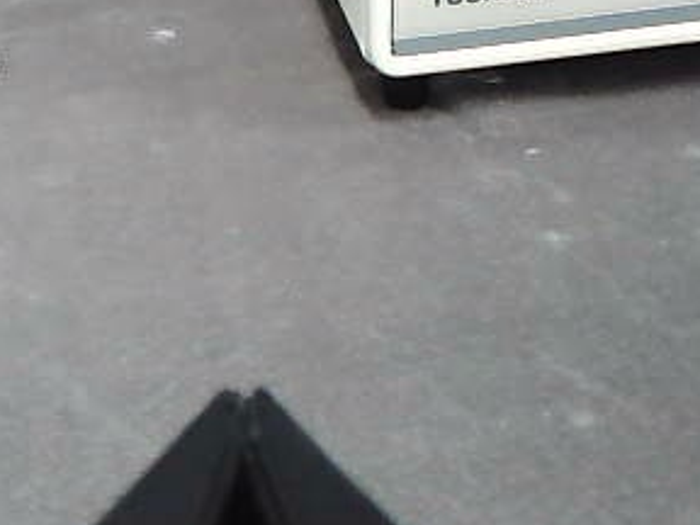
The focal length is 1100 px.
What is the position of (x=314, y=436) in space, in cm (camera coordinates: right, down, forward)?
(-0.9, 4.5, 29.2)

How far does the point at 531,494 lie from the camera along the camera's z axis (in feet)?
0.906

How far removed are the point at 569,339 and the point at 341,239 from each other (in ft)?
0.268

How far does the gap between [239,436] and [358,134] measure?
308mm

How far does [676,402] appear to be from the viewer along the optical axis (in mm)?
301

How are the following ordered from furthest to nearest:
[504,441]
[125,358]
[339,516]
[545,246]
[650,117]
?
1. [650,117]
2. [545,246]
3. [125,358]
4. [504,441]
5. [339,516]

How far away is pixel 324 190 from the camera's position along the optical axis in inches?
15.19

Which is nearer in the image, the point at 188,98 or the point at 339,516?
the point at 339,516

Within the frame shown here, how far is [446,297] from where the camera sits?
1.106 ft

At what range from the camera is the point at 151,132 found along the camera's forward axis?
422 millimetres

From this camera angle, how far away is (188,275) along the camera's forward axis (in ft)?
1.142

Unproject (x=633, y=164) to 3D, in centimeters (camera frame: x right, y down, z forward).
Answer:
(9.8, -3.5, 39.4)

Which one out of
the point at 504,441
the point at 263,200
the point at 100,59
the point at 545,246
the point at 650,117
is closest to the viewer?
the point at 504,441

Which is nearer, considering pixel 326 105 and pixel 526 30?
pixel 526 30

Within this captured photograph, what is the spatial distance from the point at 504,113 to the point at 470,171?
43mm

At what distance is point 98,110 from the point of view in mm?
436

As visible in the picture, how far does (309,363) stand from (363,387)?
1.8cm

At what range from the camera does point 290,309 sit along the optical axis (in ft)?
1.095

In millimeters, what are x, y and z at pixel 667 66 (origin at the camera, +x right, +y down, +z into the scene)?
(126, -78, 452)

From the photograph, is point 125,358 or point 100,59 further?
point 100,59

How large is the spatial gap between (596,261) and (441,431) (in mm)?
89

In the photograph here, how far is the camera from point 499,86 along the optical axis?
1.454 feet

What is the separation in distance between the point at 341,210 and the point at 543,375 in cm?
9.9
